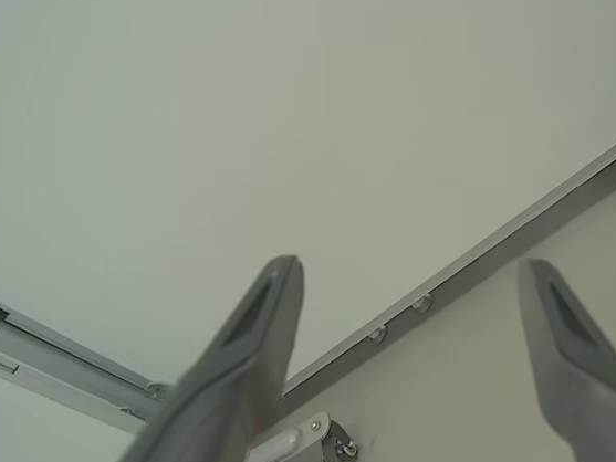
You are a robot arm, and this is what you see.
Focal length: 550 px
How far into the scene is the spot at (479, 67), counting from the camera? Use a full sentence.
The distance from the camera to the spot at (479, 67) is 609 millimeters.
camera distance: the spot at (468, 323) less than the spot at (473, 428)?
no
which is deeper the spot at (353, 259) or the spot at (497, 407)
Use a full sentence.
Seen from the camera, of the spot at (353, 259) and the spot at (497, 407) the further one is the spot at (353, 259).
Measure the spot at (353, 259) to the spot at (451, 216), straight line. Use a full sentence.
The segment joining the spot at (353, 259) and the spot at (451, 216) has a length of 153 millimeters.
